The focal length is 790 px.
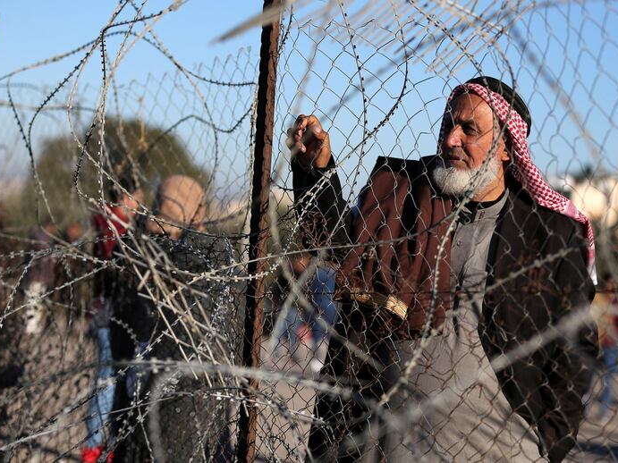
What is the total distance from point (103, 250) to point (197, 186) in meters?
0.98

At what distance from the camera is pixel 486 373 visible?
2.49 meters

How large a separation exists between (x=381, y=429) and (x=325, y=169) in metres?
0.93

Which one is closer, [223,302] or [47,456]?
[223,302]

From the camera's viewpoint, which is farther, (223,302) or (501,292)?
(223,302)

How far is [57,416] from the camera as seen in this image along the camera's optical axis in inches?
93.9

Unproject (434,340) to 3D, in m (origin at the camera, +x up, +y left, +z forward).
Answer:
(-0.36, -0.41, 2.61)

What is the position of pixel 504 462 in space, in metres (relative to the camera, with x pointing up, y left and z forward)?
(-0.73, -0.62, 2.52)

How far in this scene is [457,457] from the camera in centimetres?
258

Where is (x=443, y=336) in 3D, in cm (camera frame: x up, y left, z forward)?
(-33, -43, 253)

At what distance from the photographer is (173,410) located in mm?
3932

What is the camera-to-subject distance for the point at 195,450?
2.54 m

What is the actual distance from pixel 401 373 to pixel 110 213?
110 centimetres

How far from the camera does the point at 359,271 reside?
8.87 ft

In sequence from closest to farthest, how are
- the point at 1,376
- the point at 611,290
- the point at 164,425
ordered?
the point at 611,290 → the point at 164,425 → the point at 1,376

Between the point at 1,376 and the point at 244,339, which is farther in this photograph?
the point at 1,376

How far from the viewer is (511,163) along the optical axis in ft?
8.22

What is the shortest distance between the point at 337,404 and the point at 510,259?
860 millimetres

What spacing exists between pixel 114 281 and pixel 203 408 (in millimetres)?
1346

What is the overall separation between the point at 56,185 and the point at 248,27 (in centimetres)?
705

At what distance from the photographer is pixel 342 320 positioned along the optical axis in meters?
2.85

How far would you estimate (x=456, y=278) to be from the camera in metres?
2.55

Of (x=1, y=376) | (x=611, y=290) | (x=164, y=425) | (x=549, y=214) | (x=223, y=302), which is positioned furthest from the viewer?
(x=1, y=376)
